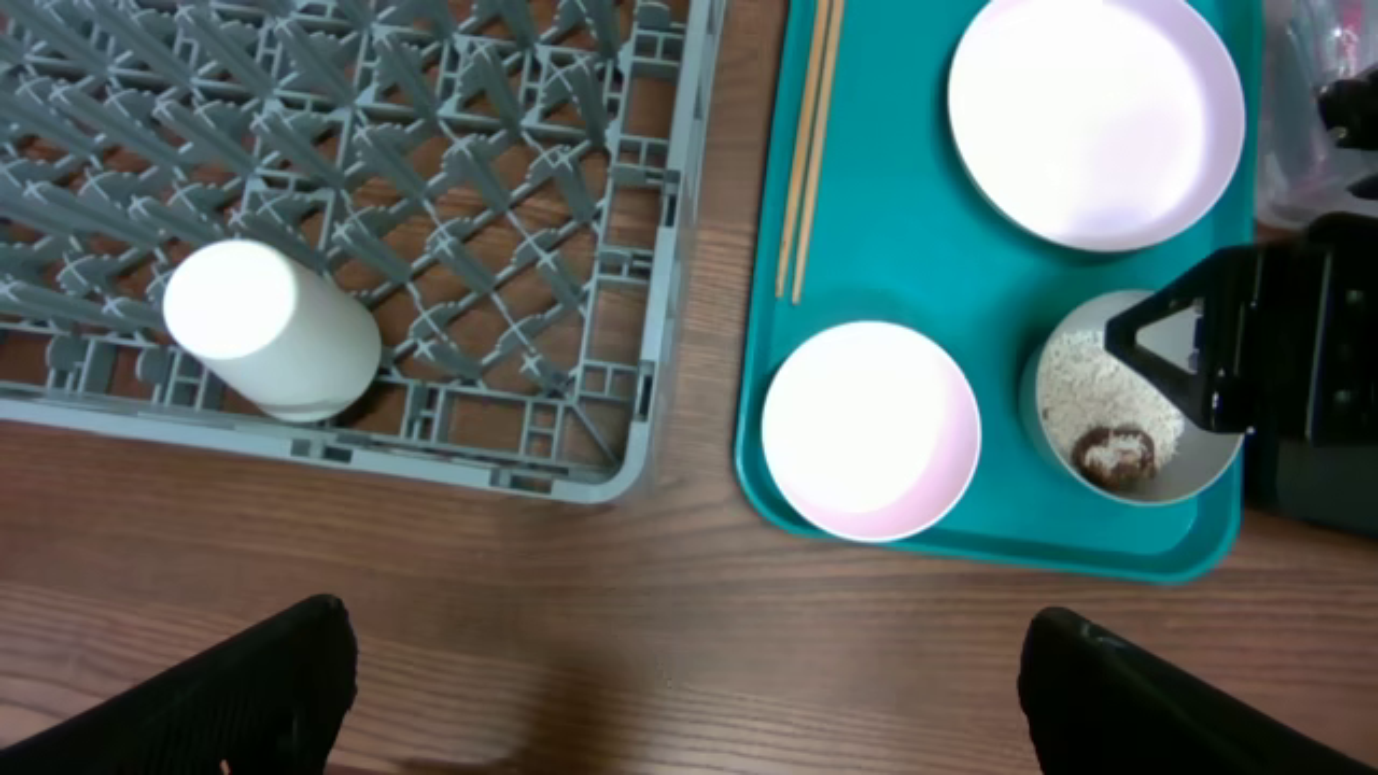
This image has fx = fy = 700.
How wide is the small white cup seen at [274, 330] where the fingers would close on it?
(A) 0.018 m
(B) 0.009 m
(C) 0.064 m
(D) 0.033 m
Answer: C
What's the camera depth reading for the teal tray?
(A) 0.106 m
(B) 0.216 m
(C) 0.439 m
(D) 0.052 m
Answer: C
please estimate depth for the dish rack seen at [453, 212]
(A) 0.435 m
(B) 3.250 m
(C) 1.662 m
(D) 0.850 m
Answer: A
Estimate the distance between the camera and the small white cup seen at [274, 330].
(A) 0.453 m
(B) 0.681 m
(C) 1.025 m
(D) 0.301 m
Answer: D
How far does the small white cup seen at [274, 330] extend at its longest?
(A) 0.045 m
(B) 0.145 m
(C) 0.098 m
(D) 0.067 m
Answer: C
